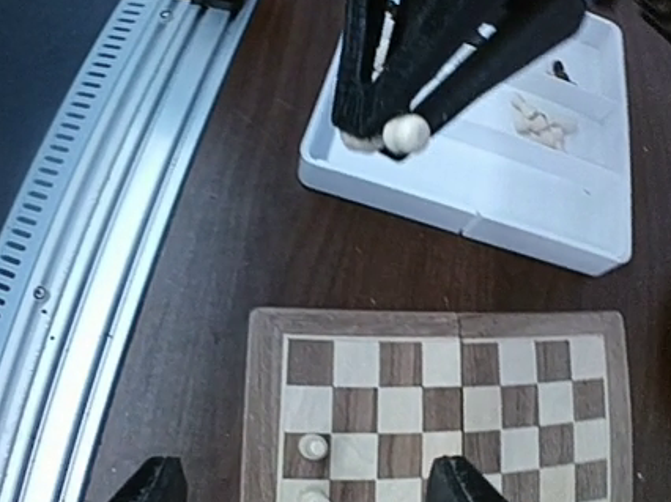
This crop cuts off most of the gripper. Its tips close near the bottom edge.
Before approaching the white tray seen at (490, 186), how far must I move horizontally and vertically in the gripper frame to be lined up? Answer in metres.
0.155 metres right and 0.070 metres down
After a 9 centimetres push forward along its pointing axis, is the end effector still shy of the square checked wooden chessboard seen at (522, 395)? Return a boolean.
true
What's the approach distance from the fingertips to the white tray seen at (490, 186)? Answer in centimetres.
32.8 centimetres
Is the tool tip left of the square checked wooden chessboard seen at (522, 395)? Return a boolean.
true
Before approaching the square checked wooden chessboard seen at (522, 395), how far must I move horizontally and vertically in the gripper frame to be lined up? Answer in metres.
0.153 metres right and 0.168 metres down
